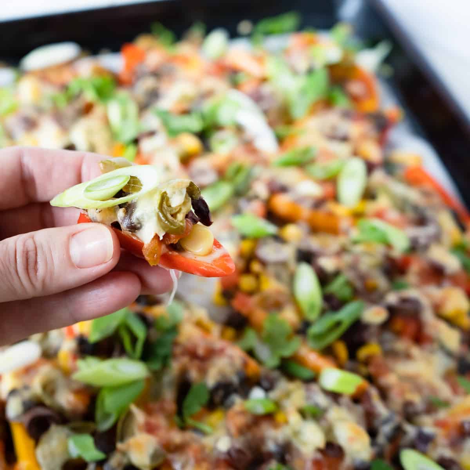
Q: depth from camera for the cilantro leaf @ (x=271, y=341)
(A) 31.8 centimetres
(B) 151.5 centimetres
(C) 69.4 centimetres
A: A
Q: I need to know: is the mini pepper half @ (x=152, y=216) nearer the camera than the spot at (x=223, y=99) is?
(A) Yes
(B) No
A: A
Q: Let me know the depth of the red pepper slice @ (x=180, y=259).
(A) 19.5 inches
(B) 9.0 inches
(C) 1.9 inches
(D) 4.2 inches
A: B
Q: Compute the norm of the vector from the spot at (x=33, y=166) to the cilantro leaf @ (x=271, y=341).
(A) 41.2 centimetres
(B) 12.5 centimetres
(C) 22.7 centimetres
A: B
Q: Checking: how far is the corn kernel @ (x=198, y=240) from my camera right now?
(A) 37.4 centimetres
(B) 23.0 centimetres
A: B
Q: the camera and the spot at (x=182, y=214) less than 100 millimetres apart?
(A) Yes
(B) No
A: B
